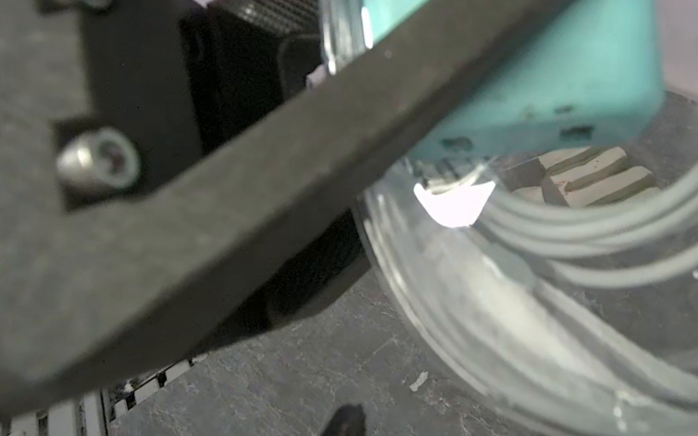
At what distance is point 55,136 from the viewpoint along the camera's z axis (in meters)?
0.064

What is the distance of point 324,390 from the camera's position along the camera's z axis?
490 millimetres

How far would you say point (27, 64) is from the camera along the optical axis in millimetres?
64

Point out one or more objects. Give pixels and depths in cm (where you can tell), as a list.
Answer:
- coiled white cable [627,234]
- teal charger block [568,49]: 6.9 cm

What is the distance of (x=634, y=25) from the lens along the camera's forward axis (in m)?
0.067

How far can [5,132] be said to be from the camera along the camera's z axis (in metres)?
0.062

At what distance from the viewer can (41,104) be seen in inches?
2.50

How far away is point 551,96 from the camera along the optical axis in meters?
0.070
